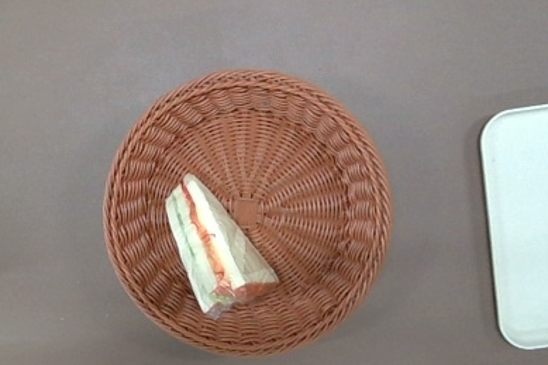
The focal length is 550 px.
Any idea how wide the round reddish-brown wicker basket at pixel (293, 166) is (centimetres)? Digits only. 28.9
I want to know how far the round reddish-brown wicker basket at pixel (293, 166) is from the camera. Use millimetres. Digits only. 585
